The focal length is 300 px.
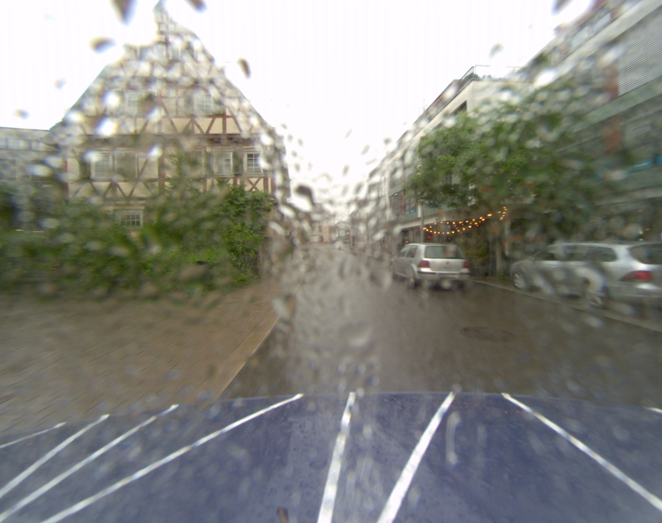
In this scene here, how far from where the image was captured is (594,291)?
6076 millimetres

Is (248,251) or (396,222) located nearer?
(248,251)

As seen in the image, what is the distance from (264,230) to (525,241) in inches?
761

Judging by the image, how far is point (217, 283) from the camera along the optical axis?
31.0 ft

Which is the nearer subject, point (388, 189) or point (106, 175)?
point (106, 175)

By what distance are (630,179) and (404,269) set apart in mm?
8932

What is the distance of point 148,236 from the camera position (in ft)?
50.1

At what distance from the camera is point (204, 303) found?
27.7 ft

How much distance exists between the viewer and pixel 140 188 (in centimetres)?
1503

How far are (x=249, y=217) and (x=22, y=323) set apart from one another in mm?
8235

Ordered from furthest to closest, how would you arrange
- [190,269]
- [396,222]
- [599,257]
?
[396,222], [190,269], [599,257]

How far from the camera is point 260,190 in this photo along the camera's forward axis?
48.8 feet

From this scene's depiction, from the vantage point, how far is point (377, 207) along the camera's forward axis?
37817mm

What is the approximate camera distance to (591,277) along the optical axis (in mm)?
6117

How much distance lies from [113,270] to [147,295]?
1327 mm

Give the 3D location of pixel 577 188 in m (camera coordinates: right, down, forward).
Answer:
(7.69, -2.27, 8.53)

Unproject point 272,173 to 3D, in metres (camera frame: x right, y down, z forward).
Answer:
(-2.87, -4.39, 14.83)

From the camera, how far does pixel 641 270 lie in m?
5.19

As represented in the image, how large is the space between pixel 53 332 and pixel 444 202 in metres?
14.0

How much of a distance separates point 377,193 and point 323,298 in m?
27.5

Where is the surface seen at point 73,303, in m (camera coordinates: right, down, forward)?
(-7.43, 1.19, 9.34)

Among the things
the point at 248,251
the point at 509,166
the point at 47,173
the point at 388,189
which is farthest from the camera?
the point at 47,173

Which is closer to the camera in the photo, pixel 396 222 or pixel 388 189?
pixel 396 222
